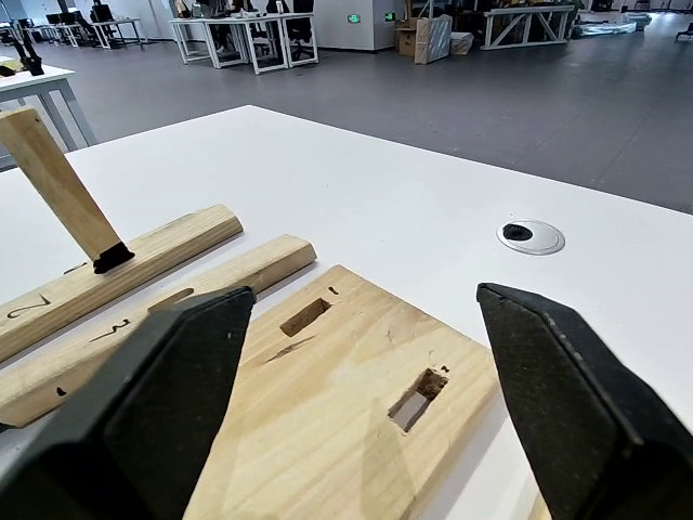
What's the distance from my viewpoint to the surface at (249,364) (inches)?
Somewhere near 7.3 inches.
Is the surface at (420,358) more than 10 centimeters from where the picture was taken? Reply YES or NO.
YES
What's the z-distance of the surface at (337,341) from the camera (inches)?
About 7.6 inches from the camera.
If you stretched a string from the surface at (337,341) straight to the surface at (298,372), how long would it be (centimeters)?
Close to 2.9 centimeters.
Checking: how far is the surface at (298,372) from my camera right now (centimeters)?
17.9 centimeters, roughly.
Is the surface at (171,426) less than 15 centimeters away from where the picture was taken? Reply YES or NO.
YES
